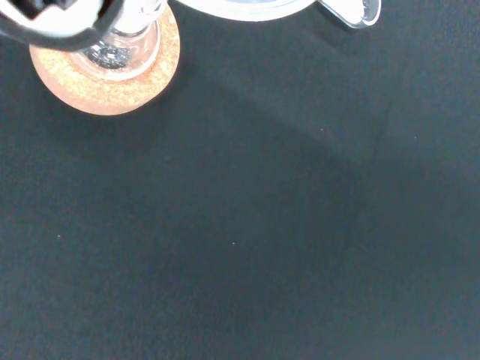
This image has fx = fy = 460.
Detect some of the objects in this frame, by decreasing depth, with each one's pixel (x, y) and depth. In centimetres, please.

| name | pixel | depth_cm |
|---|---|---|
| round cork coaster | [55, 69] | 23.3 |
| clear glass flask | [132, 46] | 23.3 |

